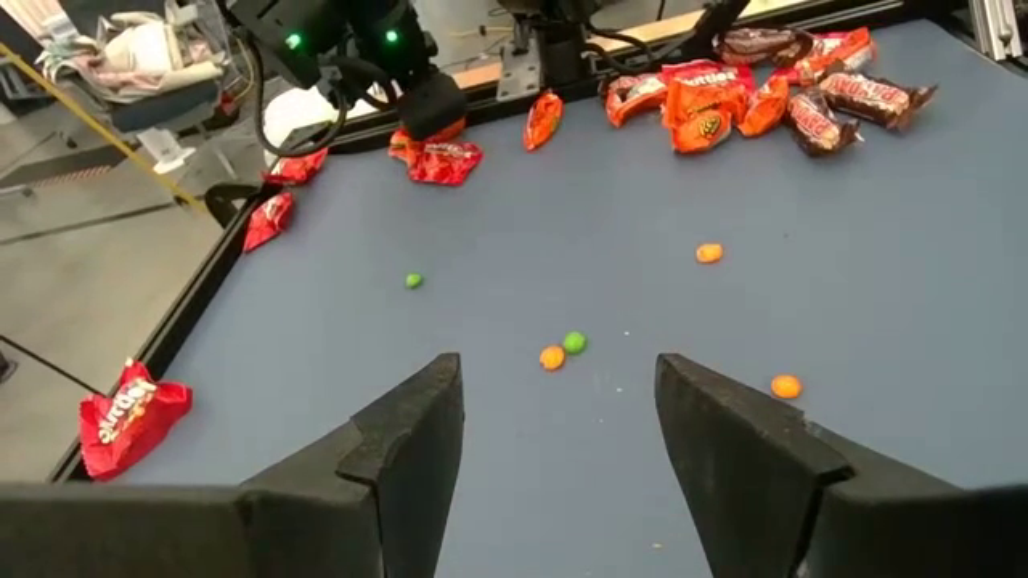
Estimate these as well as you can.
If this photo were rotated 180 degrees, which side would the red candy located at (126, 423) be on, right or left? right
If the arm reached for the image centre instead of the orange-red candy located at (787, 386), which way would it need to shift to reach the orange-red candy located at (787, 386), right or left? right
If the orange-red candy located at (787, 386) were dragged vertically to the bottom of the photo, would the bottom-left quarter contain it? no
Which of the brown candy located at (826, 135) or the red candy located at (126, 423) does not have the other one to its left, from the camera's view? the red candy
